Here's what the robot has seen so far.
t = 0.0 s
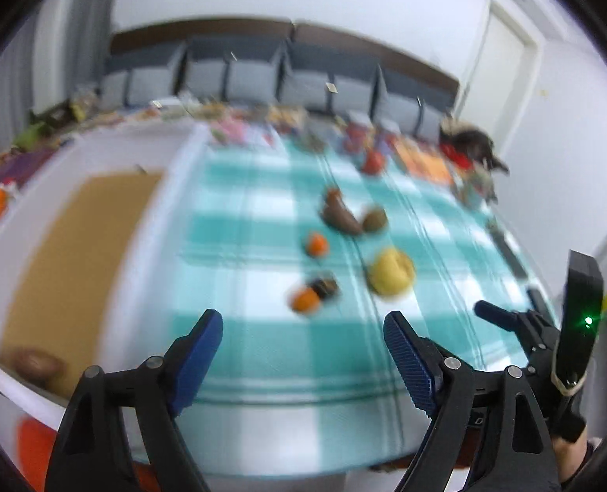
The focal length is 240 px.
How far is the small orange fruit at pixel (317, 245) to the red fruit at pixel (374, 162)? 32.4 cm.
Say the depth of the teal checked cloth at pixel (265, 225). 37.1 cm.
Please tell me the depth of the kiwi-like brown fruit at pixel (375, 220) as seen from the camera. 38.4 cm.
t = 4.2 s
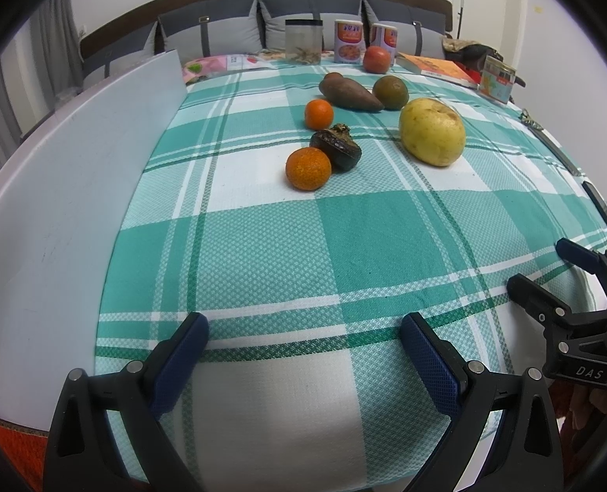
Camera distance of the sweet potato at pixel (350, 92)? 23.7 cm.
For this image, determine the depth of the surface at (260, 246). 13.9 cm.
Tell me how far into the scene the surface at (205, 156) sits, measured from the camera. 20.2 cm.
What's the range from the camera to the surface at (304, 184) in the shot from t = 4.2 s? 15.8 cm.
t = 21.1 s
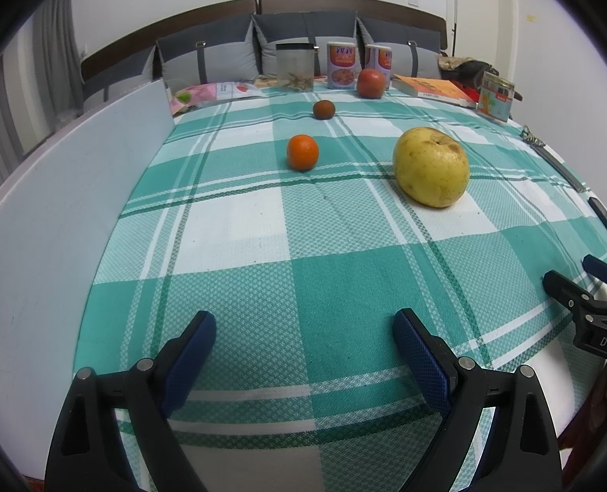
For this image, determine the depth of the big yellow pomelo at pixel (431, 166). 14.5 cm.
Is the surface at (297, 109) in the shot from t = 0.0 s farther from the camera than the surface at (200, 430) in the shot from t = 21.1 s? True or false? True.
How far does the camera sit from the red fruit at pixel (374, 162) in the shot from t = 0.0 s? 53.5 cm.
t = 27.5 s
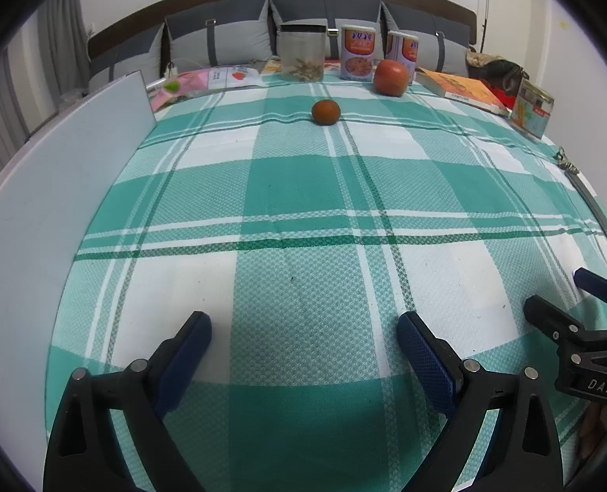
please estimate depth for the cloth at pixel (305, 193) 17.0 cm.
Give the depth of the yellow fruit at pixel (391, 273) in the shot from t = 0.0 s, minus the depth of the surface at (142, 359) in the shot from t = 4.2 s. 19.5 cm.
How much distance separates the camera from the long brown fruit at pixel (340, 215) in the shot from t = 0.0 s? 37.5 cm.
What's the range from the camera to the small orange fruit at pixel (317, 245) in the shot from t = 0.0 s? 32.6 cm.
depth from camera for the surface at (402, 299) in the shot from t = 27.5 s 11.8 cm.
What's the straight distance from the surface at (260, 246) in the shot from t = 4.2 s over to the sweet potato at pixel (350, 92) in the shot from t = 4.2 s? 22.0 cm.
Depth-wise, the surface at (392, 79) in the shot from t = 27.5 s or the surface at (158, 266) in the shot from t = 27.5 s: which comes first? The surface at (158, 266) in the shot from t = 27.5 s.
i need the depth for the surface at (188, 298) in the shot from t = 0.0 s 25.6 cm.
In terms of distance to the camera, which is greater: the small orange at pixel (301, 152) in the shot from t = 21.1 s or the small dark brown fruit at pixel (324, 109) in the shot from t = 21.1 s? The small dark brown fruit.
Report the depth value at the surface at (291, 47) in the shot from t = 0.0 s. 101.3 cm.
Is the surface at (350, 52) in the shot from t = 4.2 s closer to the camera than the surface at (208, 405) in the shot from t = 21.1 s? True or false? False.
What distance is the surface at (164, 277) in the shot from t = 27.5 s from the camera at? 13.0 cm.
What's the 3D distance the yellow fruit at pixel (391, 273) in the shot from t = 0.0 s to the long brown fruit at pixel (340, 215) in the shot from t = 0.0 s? 13.0 cm.
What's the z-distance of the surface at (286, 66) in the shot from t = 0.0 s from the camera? 107.9 cm.
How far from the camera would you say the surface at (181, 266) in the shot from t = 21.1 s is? 14.1 cm.
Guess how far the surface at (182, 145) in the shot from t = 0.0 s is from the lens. 38.5 cm.
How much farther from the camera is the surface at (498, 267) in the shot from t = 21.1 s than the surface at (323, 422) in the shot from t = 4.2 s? 4.4 cm.
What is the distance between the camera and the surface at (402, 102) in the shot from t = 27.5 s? 30.8 cm.
